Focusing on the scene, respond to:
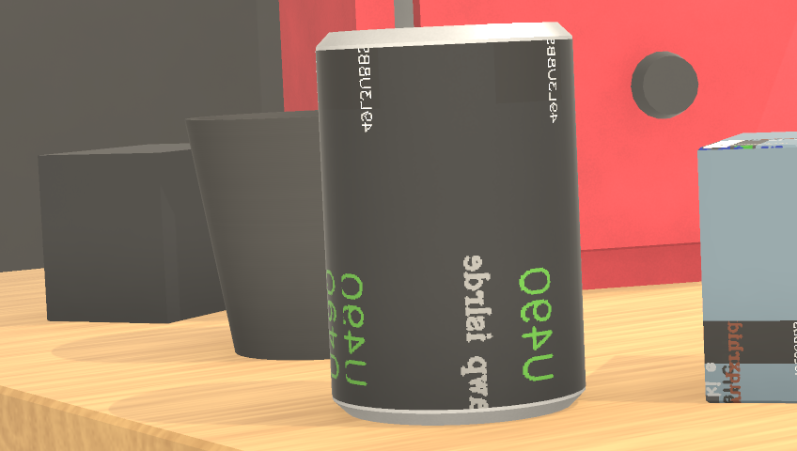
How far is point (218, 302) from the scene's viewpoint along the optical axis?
881 mm

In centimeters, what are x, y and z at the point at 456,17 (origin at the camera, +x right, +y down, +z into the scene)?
(2.4, -8.5, 86.9)

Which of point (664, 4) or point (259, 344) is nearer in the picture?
point (259, 344)

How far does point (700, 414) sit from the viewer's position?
0.59m

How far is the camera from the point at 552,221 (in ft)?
1.94

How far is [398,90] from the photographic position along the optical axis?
579 mm

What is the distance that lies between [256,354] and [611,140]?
22.0cm

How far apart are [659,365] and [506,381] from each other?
10.9cm

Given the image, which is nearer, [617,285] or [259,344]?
[259,344]

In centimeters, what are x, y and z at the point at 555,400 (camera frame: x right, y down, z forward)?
(4.4, 4.9, 59.4)

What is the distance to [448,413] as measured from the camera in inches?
22.98

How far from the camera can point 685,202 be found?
2.944 feet

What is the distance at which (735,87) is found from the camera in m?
0.90

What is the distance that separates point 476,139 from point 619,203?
32.1 centimetres

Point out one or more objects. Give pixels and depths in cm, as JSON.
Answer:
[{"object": "can", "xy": [451, 222], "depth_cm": 57.9}]

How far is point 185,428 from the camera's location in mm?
601

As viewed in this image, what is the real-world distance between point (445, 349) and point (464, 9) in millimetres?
313

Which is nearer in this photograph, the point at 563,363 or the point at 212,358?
the point at 563,363
